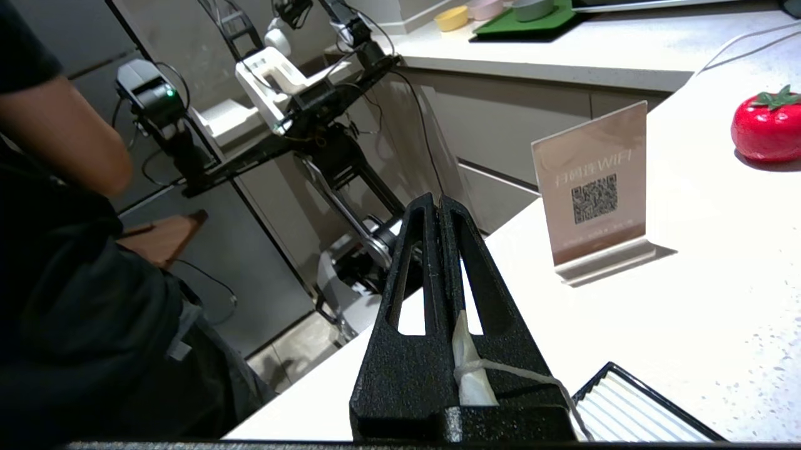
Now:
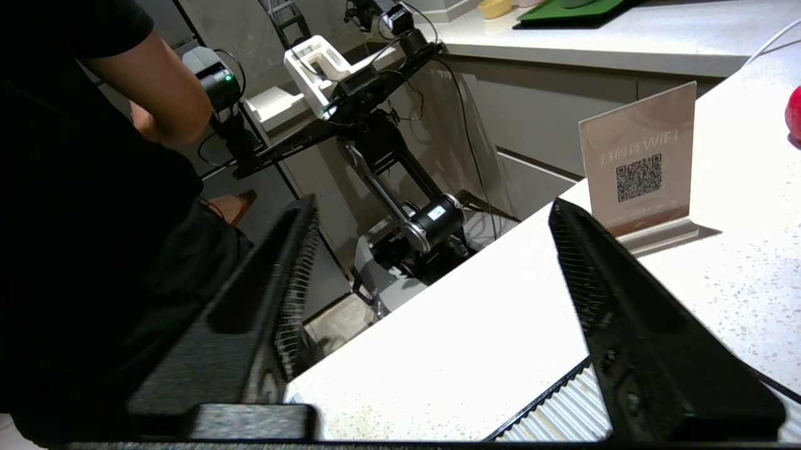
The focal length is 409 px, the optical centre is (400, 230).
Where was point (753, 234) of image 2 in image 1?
[708, 253]
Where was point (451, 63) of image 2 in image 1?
[409, 75]
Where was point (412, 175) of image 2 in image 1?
[372, 189]
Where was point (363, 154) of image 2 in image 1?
[321, 169]
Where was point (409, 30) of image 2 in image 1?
[366, 42]
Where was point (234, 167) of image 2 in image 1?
[183, 186]
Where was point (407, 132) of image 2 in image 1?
[368, 145]
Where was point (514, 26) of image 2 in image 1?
[470, 39]
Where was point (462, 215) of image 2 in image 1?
hidden
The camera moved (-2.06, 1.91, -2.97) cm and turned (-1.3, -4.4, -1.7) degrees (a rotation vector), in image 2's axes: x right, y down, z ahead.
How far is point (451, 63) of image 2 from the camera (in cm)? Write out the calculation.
Match in image 1: (409, 75)
Lens distortion: small
Without the rotation = (409, 75) rotated by (1.3, 4.4, 1.7) degrees = (446, 64)
Disparity in x = 446 - 451 = -5 px, too small to triangulate
Depth by eye ≈ 137.0 cm
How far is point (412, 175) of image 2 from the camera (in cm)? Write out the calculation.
Match in image 1: (372, 189)
Lens distortion: small
Without the rotation = (372, 189) rotated by (1.3, 4.4, 1.7) degrees = (405, 179)
Disparity in x = 405 - 412 = -7 px, too small to triangulate
Depth by eye ≈ 130.6 cm
